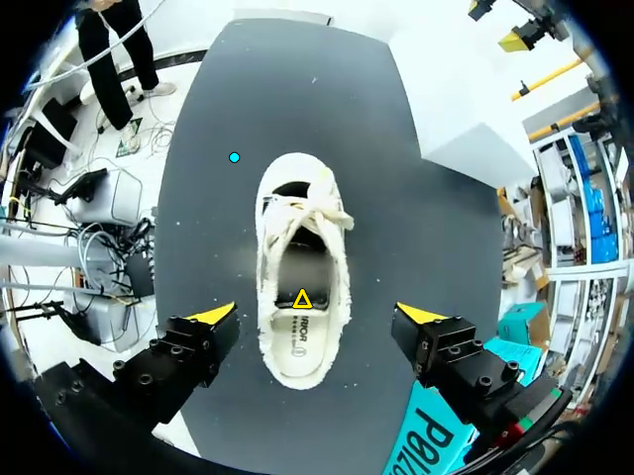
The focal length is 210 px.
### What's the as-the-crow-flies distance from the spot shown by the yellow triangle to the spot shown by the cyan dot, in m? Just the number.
0.191

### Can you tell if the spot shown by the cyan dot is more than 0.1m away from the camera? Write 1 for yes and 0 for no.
1

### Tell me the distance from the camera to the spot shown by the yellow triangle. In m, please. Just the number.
0.171

